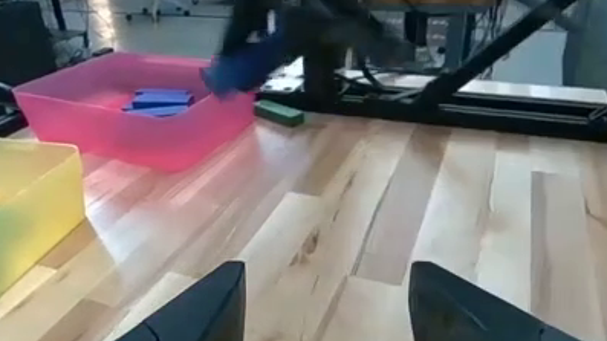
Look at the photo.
Question: Lining up with the block seen at 231,69 — what's the left/right and up/down move for the gripper in cm? Use signs: + is right and up.
Answer: (-5.2, 2.2)

Question: Project the fingertip-to-block seen at 231,69 vector onto the approach axis: how long is it in cm?
Answer: 27.0

